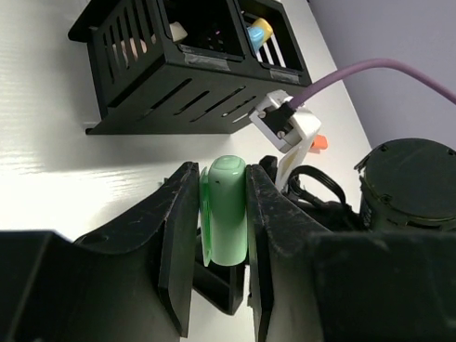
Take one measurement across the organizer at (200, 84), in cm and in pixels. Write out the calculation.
Physical size: about 22.3 cm
Edges: (70, 37), (293, 37)
Size in the image = 293 - 70 = 223 px
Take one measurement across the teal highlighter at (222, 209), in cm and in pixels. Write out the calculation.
Physical size: about 4.4 cm
Edges: (222, 156), (224, 265)
Size in the image = sqrt((224 - 222)^2 + (265 - 156)^2) = 109 px
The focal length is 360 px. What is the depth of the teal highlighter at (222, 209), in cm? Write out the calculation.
Distance from the camera = focal length * physical size / size in the image = 360 * 4.4 / 109 = 14.5 cm
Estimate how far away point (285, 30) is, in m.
0.387
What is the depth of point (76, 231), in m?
0.281
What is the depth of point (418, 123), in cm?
73.7
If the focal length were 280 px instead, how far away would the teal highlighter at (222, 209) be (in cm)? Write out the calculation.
Distance from the camera = focal length * physical size / size in the image = 280 * 4.4 / 109 = 11.3 cm
